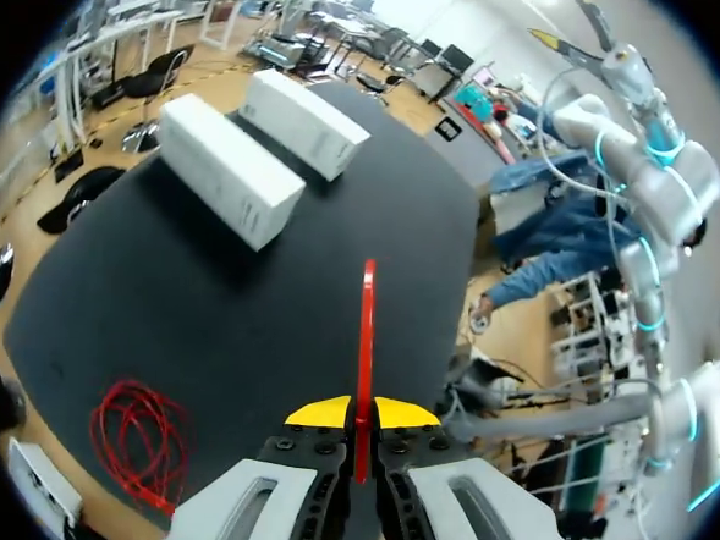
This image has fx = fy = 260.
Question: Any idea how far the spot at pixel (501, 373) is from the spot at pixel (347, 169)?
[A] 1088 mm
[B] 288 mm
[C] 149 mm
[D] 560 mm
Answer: [A]

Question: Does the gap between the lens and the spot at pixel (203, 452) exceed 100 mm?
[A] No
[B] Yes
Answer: [B]

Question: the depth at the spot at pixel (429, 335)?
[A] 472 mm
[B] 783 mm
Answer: [A]

